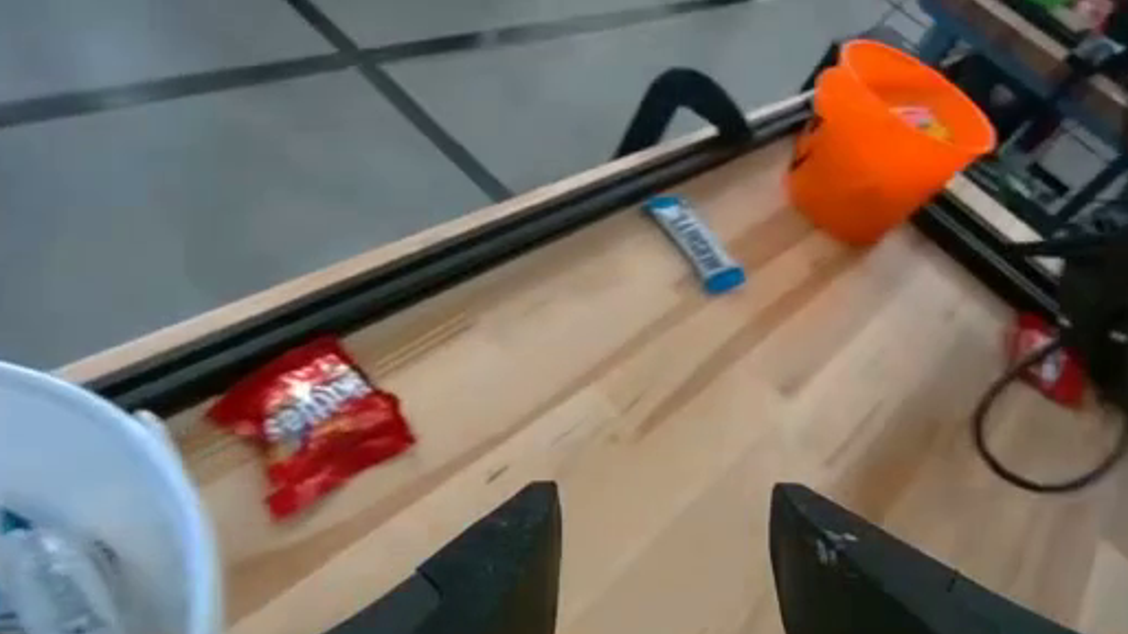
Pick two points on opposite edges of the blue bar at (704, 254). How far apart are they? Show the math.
Physical size ≈ 9.1 cm
Edge pixels: (660, 195), (731, 290)
Size in pixels = √((731 − 660)² + (290 − 195)²) = 119 px
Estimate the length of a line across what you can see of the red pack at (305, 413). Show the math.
Physical size ≈ 6.8 cm
Edge pixels: (271, 359), (348, 480)
Size in pixels = √((348 − 271)² + (480 − 359)²) = 143 px
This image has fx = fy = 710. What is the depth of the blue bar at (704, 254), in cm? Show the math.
Depth = focal length × physical size ÷ size in pixels = 710 × 9.1 ÷ 119 = 54.3 cm
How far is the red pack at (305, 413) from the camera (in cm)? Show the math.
Depth = focal length × physical size ÷ size in pixels = 710 × 6.8 ÷ 143 = 33.8 cm
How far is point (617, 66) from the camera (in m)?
2.579
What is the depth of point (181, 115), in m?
1.627
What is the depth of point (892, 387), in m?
0.520
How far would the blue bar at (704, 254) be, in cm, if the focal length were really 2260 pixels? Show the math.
Depth = focal length × physical size ÷ size in pixels = 2260 × 9.1 ÷ 119 = 172.8 cm
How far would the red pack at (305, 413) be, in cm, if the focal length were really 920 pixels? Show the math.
Depth = focal length × physical size ÷ size in pixels = 920 × 6.8 ÷ 143 = 43.7 cm
